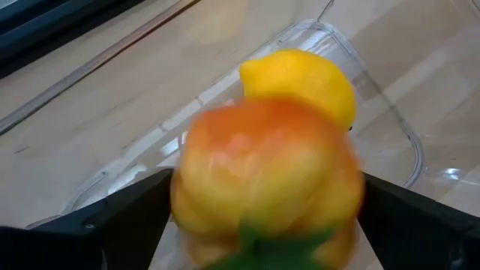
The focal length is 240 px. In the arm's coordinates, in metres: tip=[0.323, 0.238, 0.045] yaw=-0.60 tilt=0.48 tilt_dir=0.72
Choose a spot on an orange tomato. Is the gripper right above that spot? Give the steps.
Orange tomato: at (267, 172)
Where the gripper would land: (264, 179)
Offset right in the image ≈ -0.006 m
Offset up in the image ≈ 0.004 m
Image right, in the arm's axes = (cos(yaw), sin(yaw)) = (cos(-0.60), sin(-0.60)) = (0.825, -0.565)
Image up, in the arm's axes = (-sin(yaw), cos(yaw)) = (0.565, 0.825)
Move = offset right · image right + offset up · image up = -0.006 · (0.825, -0.565) + 0.004 · (0.565, 0.825) = (-0.003, 0.007) m
Goal = tip + move = (0.323, 0.238) + (-0.003, 0.007) = (0.320, 0.245) m
Distance to move = √((-0.003)² + 0.007²) = 0.008 m
Lined up (within 0.02 m)? 0.008 < 0.02, so yes
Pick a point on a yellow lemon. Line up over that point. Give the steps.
Yellow lemon: at (301, 79)
Where the gripper would land: (264, 179)
Offset right in the image ≈ 0.020 m
Offset up in the image ≈ 0.049 m
Image right, in the arm's axes = (cos(yaw), sin(yaw)) = (cos(-0.60), sin(-0.60)) = (0.825, -0.565)
Image up, in the arm's axes = (-sin(yaw), cos(yaw)) = (0.565, 0.825)
Move = offset right · image right + offset up · image up = 0.020 · (0.825, -0.565) + 0.049 · (0.565, 0.825) = (0.044, 0.029) m
Goal = tip + move = (0.323, 0.238) + (0.044, 0.029) = (0.367, 0.267) m
Distance to move = √(0.044² + 0.029²) = 0.053 m
Lined up already (within 0.02 m)? 0.053 ≥ 0.02, so no
